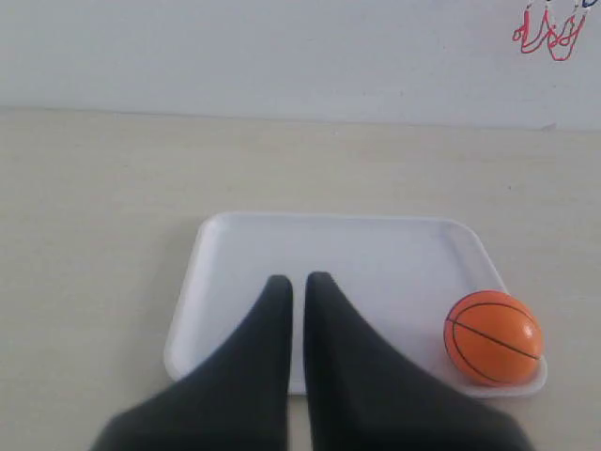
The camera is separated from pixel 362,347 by 8 centimetres.
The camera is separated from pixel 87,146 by 60 centimetres.
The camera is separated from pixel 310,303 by 10 centimetres.
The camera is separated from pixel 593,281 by 41 centimetres.
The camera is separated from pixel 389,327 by 36 centimetres.
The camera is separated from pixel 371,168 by 57 centimetres.
